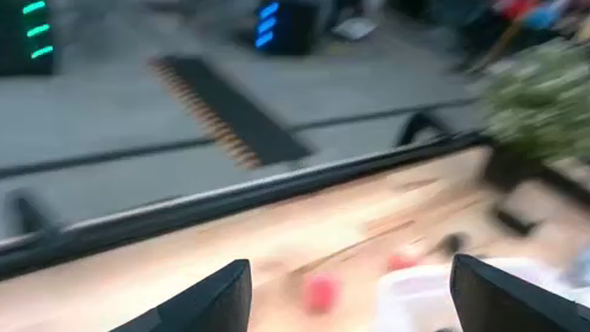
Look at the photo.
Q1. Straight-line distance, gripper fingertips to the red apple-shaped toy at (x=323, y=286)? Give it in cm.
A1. 23.3 cm.

